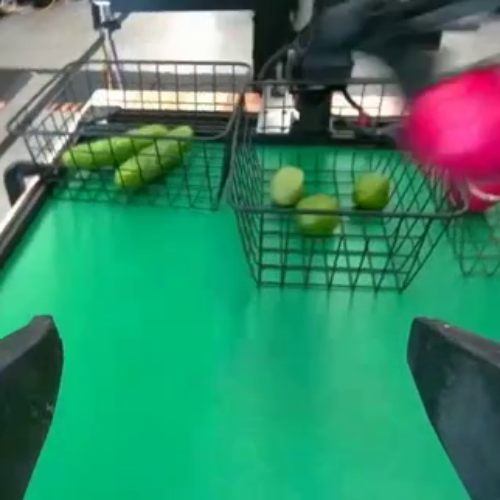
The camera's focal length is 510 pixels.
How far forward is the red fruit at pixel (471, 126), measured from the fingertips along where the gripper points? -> Looking down the gripper's axis, the fingertips are behind the red fruit at pixel (471, 126) by 16.7cm.
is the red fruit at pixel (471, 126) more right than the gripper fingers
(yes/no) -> yes
